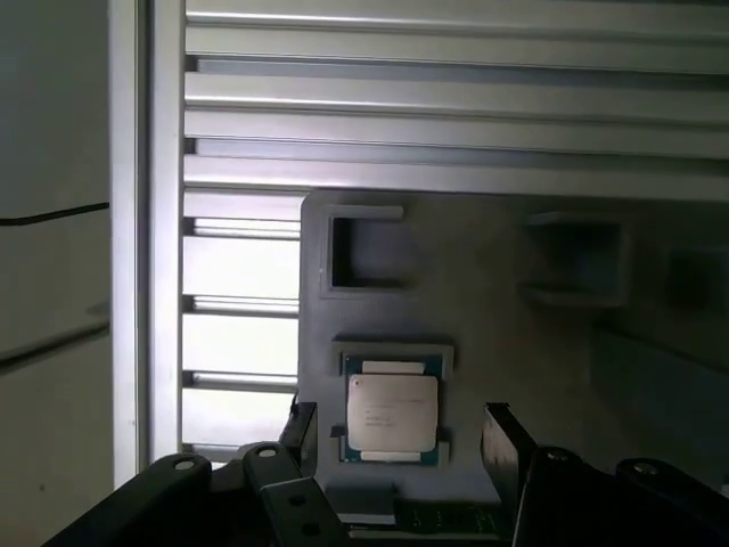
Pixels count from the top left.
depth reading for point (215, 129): 22 centimetres
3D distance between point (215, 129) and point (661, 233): 22 centimetres
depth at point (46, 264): 107 centimetres
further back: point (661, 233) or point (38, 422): Point (38, 422)
